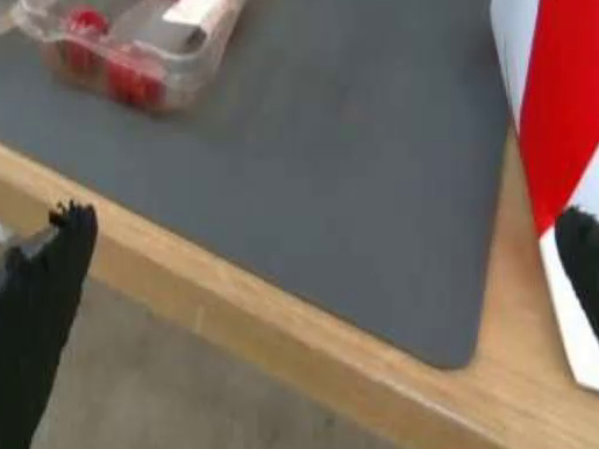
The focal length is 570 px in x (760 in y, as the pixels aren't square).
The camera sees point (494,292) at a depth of 25.6cm.
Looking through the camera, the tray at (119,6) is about 33.9cm away.
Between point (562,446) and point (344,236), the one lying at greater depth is point (344,236).
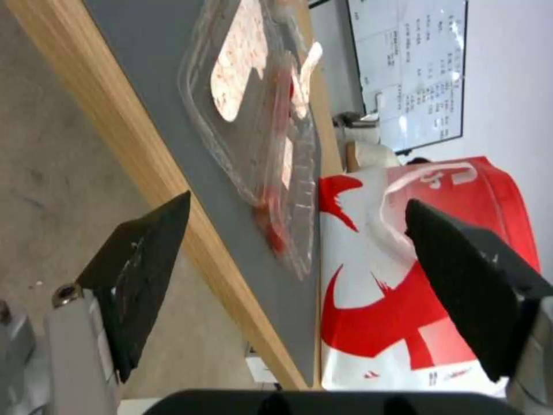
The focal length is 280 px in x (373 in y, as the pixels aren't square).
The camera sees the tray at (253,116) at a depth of 29.0cm.
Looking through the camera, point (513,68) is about 256.3cm away.
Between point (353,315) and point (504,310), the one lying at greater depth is point (353,315).
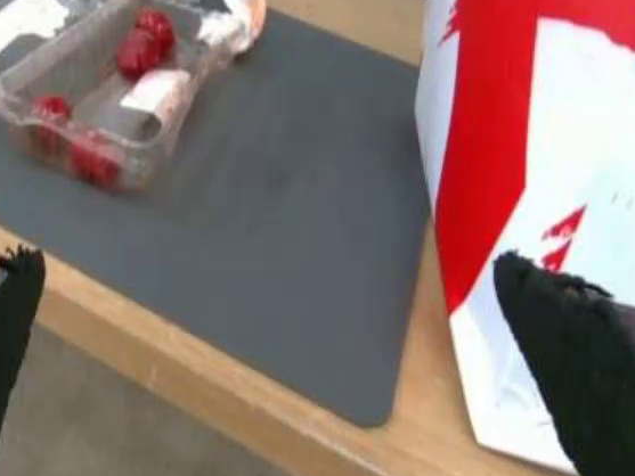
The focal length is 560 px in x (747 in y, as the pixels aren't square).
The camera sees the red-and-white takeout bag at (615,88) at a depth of 20.6cm.
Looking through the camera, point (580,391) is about 10.6cm away.
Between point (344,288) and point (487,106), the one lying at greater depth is point (344,288).
